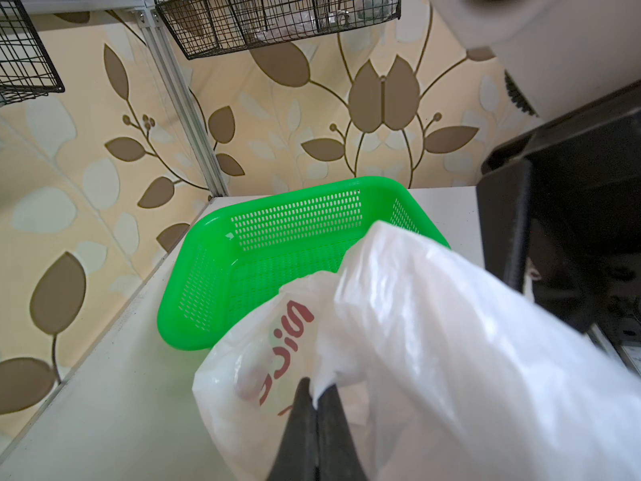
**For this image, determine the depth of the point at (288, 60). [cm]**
56.4 centimetres

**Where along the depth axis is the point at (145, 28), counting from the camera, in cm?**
54.0 centimetres

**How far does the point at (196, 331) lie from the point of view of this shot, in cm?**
35.9 centimetres

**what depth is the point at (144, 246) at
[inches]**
21.6 inches

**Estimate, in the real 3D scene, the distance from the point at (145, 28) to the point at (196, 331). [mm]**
582 millimetres

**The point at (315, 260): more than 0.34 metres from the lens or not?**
Yes

